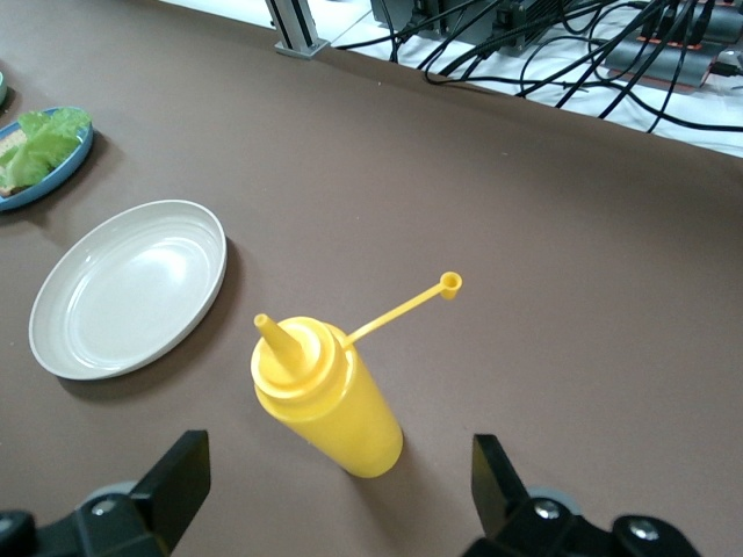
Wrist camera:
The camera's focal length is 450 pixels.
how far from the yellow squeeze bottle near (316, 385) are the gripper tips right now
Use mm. About 27 millimeters.
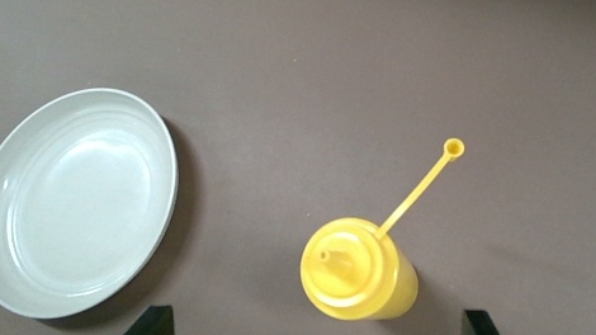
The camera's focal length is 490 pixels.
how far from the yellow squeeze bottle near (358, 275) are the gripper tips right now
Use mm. About 54 millimeters.
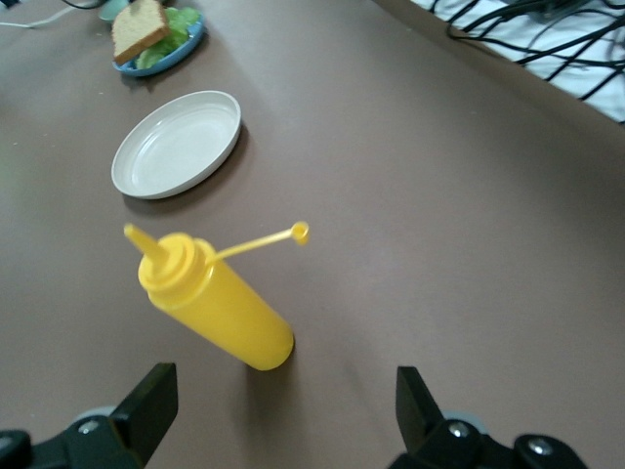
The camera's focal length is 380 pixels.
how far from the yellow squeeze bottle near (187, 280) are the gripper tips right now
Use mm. About 85 millimeters.
